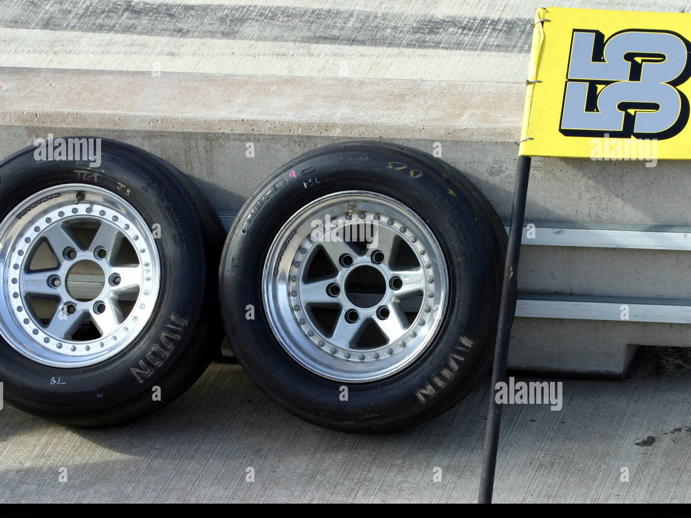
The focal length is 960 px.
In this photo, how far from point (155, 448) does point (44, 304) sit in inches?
48.6

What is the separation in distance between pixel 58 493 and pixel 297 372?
1.22 m

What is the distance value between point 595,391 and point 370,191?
5.18ft

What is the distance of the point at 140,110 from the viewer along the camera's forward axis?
5.19 m

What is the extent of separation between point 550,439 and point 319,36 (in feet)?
15.4

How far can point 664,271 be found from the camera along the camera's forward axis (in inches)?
191

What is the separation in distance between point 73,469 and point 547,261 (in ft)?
8.37

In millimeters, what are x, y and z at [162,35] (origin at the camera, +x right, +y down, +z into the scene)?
(-1591, -1942, 8346)

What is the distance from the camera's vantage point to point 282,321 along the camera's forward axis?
4730 millimetres

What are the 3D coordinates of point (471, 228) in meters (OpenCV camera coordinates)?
(0.59, -0.14, 4.49)

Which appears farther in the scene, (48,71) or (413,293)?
(48,71)

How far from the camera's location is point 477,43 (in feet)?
26.0

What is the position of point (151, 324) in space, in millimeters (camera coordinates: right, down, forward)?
(-939, 315, 4635)

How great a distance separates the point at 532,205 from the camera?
4.88 m

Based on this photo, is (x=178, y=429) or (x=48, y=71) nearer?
(x=178, y=429)

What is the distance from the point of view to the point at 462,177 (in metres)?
4.71

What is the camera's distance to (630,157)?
4647mm

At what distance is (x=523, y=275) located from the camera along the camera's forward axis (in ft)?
16.3

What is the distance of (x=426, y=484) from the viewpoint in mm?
4366

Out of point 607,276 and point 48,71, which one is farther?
point 48,71
